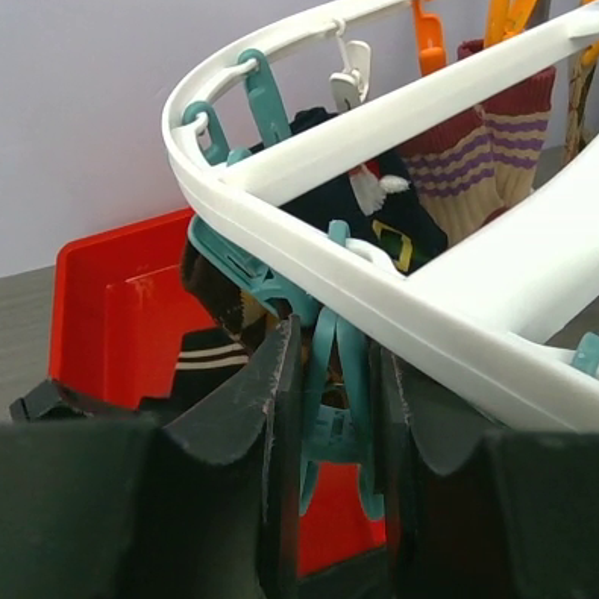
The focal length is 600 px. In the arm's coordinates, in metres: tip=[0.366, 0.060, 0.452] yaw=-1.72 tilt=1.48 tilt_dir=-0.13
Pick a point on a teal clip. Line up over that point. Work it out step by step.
Teal clip: at (586, 363)
Going straight down, the gripper lands at: (345, 342)
Error right in the image ≈ 0.048 m
Error up in the image ≈ -0.026 m
Image right, in the arm's axes = (cos(yaw), sin(yaw)) = (cos(-1.72), sin(-1.72)) = (-0.149, -0.989)
Image up, in the arm's axes = (-sin(yaw), cos(yaw)) = (0.989, -0.149)
Move = error right × image right + error up × image up = 0.048 × (-0.149, -0.989) + (-0.026) × (0.989, -0.149) = (-0.033, -0.044) m
Goal = tip + move = (0.366, 0.060) + (-0.033, -0.044) = (0.333, 0.016) m
Length of the move = √((-0.033)² + (-0.044)²) = 0.055 m
Lined up before the move (within 0.02 m)? 0.055 ≥ 0.02, so no
